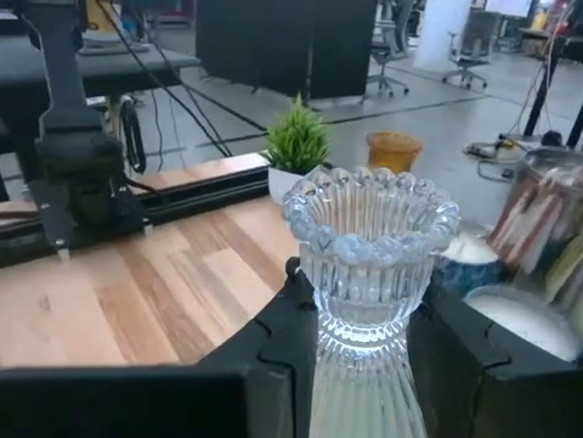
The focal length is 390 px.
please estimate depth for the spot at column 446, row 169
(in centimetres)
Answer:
About 310 centimetres from the camera.
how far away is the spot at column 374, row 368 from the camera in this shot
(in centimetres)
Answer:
The camera is 10 centimetres from the spot at column 374, row 368.
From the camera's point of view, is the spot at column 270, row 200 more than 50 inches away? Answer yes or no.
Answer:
no
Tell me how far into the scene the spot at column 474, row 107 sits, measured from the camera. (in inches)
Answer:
The camera is 188 inches from the spot at column 474, row 107.
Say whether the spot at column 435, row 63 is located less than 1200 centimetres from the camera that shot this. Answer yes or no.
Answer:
yes
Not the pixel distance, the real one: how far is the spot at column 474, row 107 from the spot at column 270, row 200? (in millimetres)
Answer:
I get 4906 millimetres.
